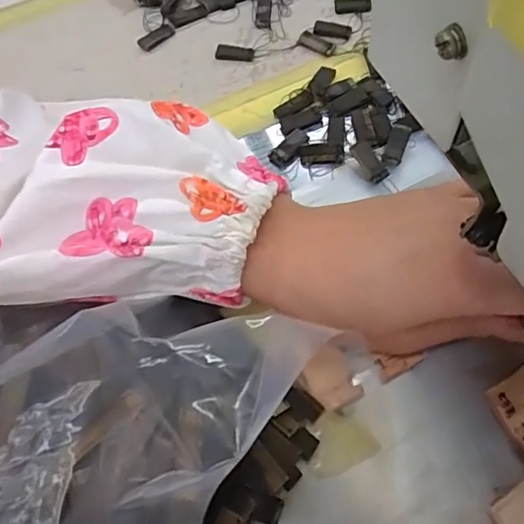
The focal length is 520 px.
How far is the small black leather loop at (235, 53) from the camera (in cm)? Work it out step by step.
Edge pixels: (215, 51), (255, 55)
Actual size ≈ 2.5 cm
Apparent size = √((255 - 215)² + (55 - 51)²) = 40 px
Depth = focal length × actual size / apparent size = 520 × 2.5 / 40 = 32.5 cm
